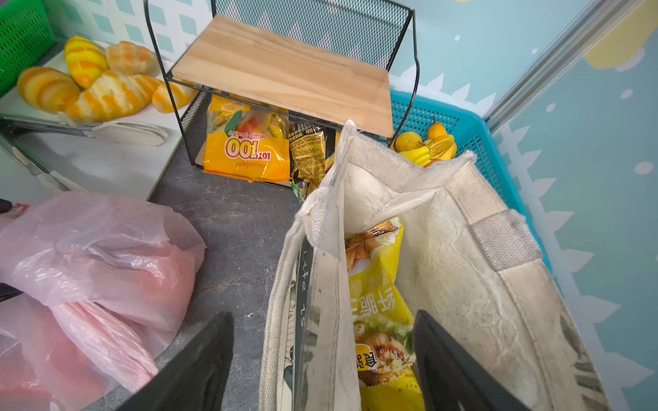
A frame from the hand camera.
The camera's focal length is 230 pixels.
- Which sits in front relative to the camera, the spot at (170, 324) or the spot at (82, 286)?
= spot at (82, 286)
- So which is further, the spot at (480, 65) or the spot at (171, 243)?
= spot at (480, 65)
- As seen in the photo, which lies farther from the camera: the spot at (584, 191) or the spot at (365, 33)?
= spot at (365, 33)
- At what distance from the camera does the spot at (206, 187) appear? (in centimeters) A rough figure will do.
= 39
